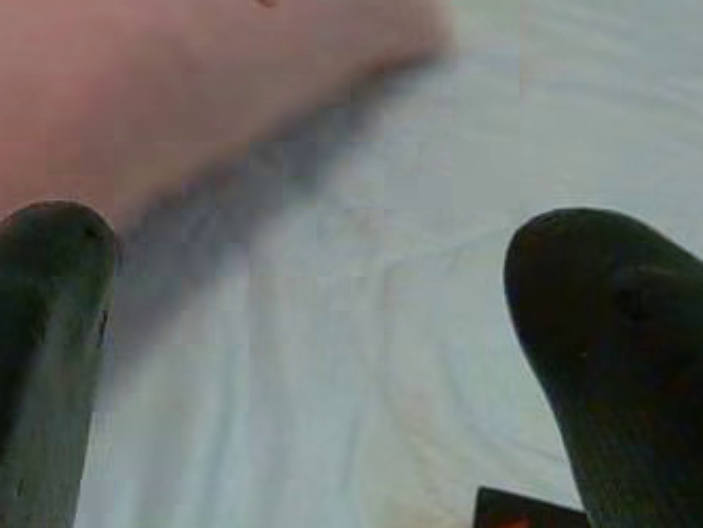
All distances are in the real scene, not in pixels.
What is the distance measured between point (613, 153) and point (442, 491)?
0.191 metres

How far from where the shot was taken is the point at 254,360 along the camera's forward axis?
30.2 cm

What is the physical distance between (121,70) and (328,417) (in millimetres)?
137

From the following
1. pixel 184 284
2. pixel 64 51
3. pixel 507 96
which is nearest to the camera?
pixel 64 51

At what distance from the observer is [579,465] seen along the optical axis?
9.4 centimetres

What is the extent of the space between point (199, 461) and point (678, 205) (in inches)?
8.56

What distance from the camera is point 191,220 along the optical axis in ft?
1.156

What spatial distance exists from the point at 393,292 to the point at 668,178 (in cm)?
13.5

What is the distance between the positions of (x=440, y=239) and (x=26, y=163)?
16.4cm

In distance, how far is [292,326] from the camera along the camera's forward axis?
31.4cm

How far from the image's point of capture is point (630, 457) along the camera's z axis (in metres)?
0.081

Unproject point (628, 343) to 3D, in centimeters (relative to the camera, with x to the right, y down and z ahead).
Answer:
(2.4, 0.7, 8.0)

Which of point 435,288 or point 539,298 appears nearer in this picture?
point 539,298

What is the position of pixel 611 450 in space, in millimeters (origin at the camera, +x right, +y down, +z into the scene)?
(23, 17, 85)

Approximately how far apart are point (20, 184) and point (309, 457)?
123 mm

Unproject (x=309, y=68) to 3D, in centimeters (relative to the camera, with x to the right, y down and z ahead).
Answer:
(-2.0, -8.9, 39.0)

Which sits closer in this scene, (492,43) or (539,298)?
(539,298)

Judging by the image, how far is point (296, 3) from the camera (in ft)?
1.217

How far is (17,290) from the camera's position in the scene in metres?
0.074

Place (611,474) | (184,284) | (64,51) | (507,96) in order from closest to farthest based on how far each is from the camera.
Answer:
1. (611,474)
2. (64,51)
3. (184,284)
4. (507,96)

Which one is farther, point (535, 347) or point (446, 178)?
point (446, 178)

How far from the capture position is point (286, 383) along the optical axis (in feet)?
0.967

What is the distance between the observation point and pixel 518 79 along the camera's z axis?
43.3 cm
